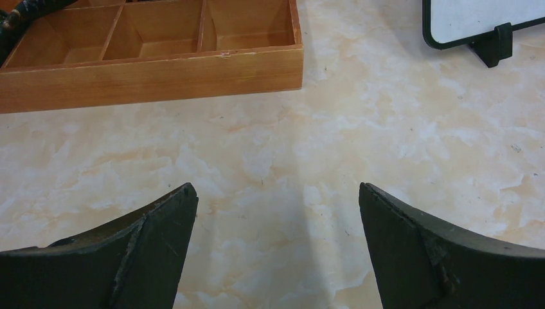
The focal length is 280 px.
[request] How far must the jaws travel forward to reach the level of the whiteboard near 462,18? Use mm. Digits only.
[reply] 176
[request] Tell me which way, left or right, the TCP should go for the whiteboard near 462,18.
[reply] right
